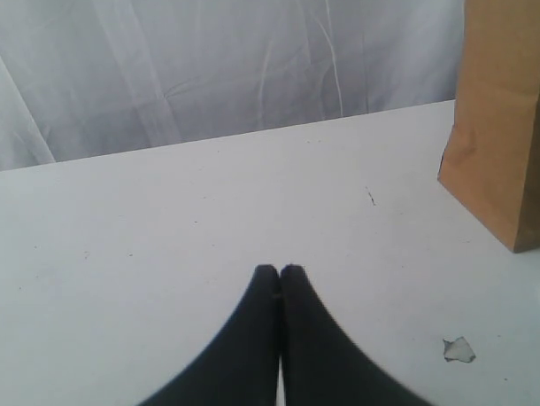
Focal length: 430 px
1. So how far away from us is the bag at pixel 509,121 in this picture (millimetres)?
318
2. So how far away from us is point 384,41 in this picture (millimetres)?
675
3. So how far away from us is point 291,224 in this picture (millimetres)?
453
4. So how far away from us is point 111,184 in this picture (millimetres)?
630
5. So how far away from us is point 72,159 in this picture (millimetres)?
818
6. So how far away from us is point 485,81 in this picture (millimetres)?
335
